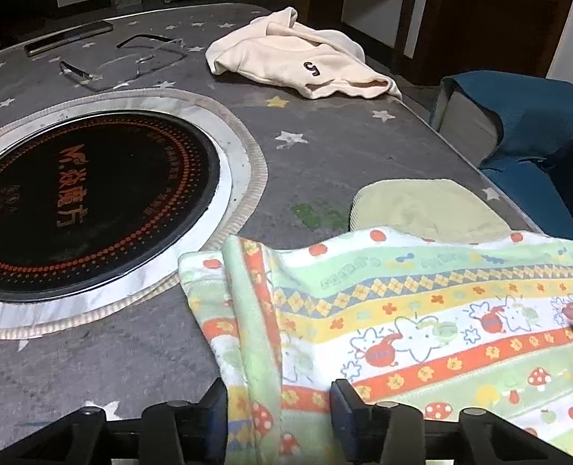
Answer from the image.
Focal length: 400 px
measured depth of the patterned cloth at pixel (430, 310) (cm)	18.9
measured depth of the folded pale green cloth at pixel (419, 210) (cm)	25.5
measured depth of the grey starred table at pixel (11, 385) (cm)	16.1
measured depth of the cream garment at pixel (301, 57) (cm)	41.3
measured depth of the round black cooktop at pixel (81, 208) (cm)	26.7
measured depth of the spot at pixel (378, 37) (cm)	243.0
